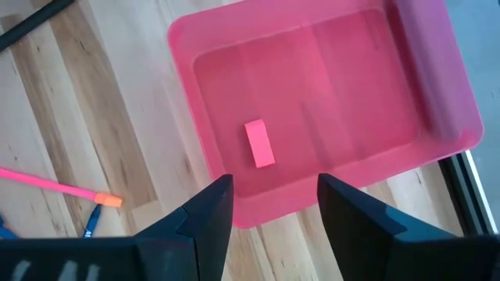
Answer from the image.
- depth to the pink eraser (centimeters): 27.5
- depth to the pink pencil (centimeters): 25.9
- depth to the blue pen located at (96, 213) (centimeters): 26.0
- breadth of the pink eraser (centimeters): 2.0
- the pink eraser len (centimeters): 5.1
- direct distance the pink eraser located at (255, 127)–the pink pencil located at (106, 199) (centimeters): 17.2
